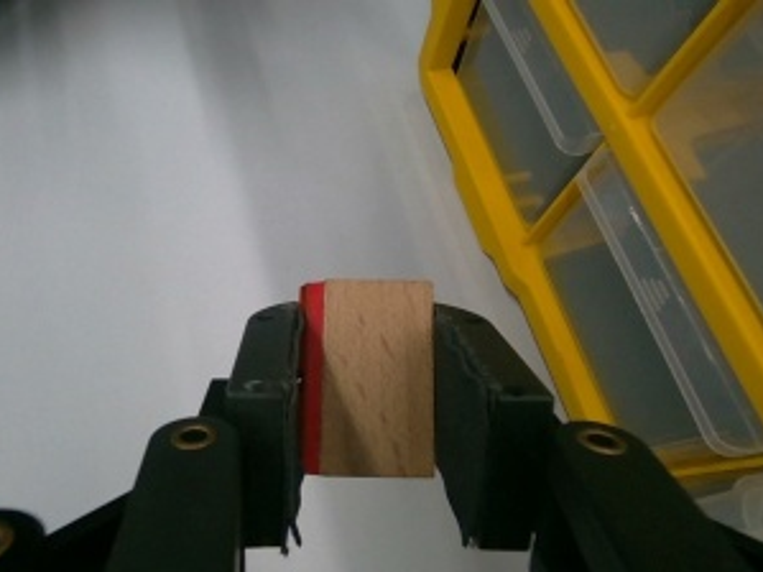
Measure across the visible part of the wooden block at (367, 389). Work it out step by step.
Physical size ≈ 2.8 cm
Edges: (367, 282), (367, 476)
Apparent size = 476 − 282 = 194 px
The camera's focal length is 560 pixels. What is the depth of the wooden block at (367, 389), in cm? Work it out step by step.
Distance from the camera = focal length × physical size ÷ apparent size = 560 × 2.8 ÷ 194 = 8.1 cm
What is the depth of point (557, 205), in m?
0.25
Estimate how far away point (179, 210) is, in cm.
31.4
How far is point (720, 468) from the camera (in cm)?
19.3
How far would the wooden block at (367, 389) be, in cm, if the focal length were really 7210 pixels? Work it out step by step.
Distance from the camera = focal length × physical size ÷ apparent size = 7210 × 2.8 ÷ 194 = 104.1 cm
